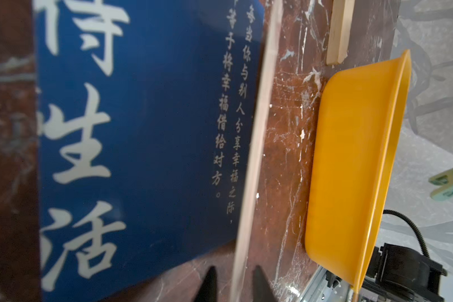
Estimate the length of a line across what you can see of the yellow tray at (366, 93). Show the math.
Actual span ≈ 20.5 cm
Opposite edges: (329, 270), (371, 64)
Apparent span = √((371 - 329)² + (270 - 64)²) = 210 px
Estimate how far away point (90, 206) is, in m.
0.07
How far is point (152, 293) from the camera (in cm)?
9.3
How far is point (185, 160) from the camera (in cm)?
9.3
